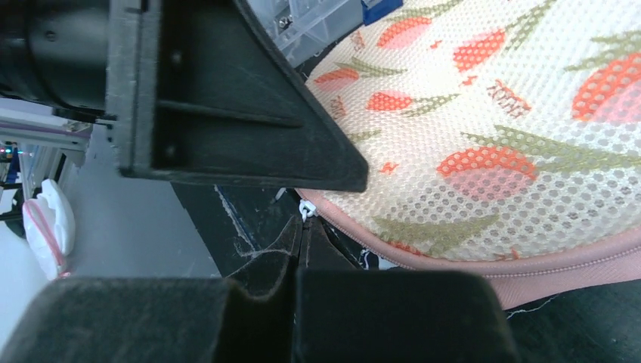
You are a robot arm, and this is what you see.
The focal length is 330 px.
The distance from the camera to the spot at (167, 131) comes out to 10.7 cm.
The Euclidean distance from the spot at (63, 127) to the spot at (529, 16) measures 73.6 cm.
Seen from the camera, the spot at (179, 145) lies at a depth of 11.1 cm.
